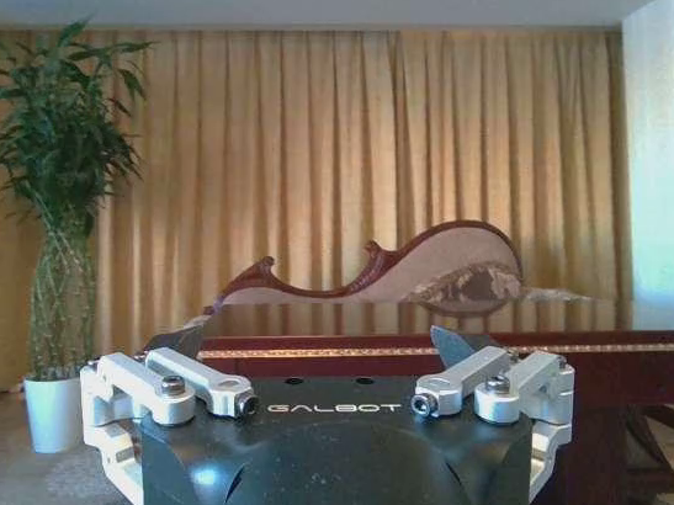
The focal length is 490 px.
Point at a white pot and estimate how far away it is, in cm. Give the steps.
Position in the image: (52, 400)
Edge pixels: (51, 380), (55, 450)
Span in pixels = √((55 − 51)² + (450 − 380)²) = 70 px
Real span ≈ 34.4 cm
Depth = focal length × real span / span in pixels = 490 × 34.4 / 70 = 240.8 cm
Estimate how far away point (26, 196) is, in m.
2.39
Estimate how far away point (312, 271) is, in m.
3.13
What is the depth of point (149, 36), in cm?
315.2
